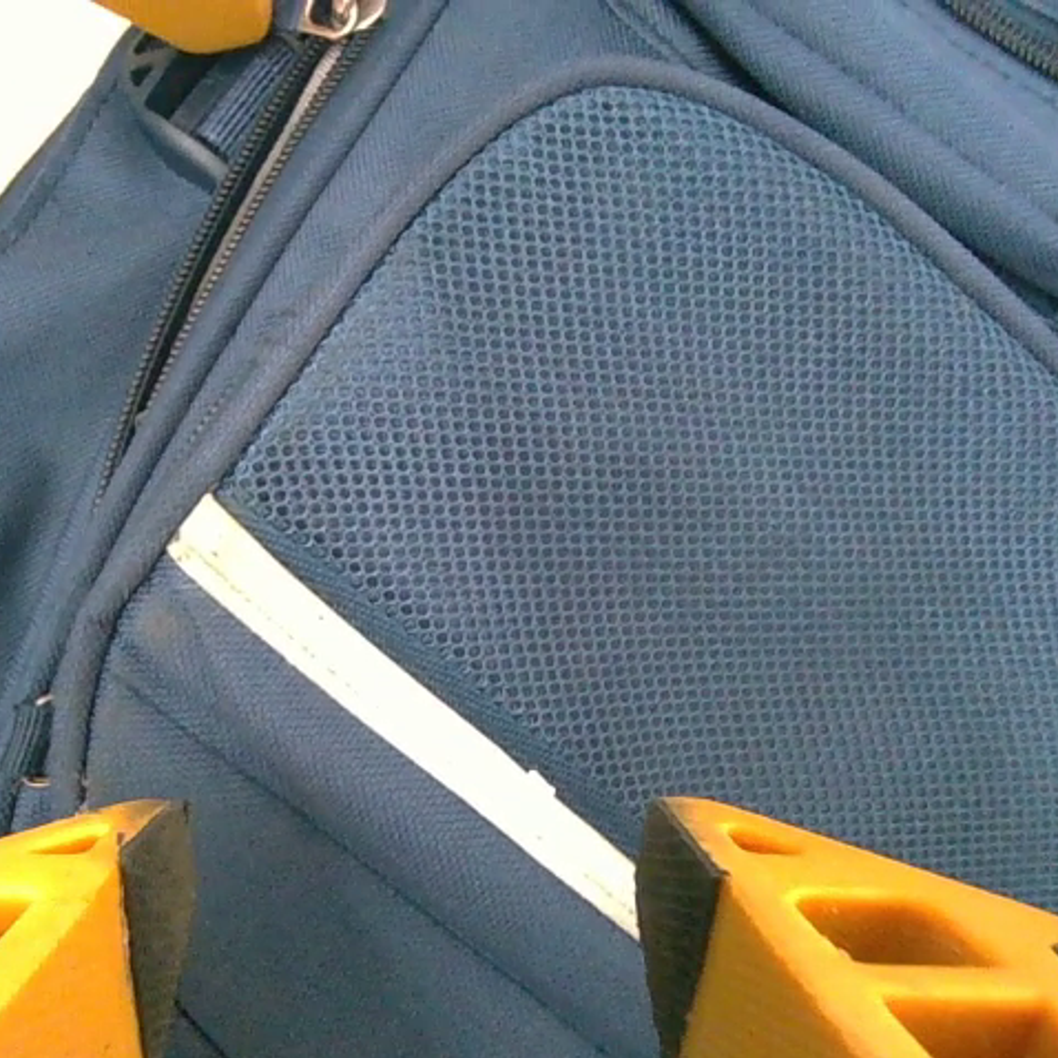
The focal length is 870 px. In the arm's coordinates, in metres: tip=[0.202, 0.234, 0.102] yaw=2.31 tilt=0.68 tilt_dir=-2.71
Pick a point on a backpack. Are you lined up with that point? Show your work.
Backpack: at (461, 430)
Where the gripper would land if it went straight down: (378, 822)
Error right in the picture ≈ 0.010 m
Error up in the picture ≈ 0.054 m
Picture right, in the arm's axes = (cos(yaw), sin(yaw)) = (cos(2.31), sin(2.31)) = (-0.674, 0.739)
Picture up, in the arm's axes = (-sin(yaw), cos(yaw)) = (-0.739, -0.674)
Move = error right × picture right + error up × picture up = 0.010 × (-0.674, 0.739) + 0.054 × (-0.739, -0.674) = (-0.047, -0.029) m
New position = tip + move = (0.202, 0.234) + (-0.047, -0.029) = (0.155, 0.205) m
Length of the move = √((-0.047)² + (-0.029)²) = 0.055 m
Lined up (within 0.02 m)? 0.055 ≥ 0.02, so no
